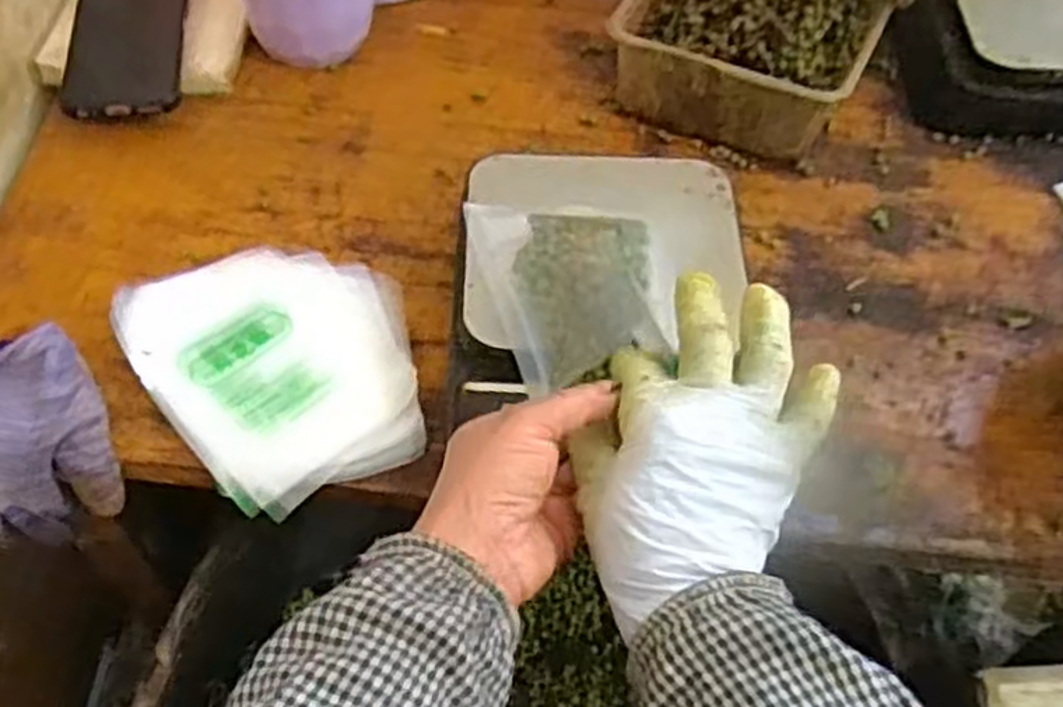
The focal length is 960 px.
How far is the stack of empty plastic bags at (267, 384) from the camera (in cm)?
51.3
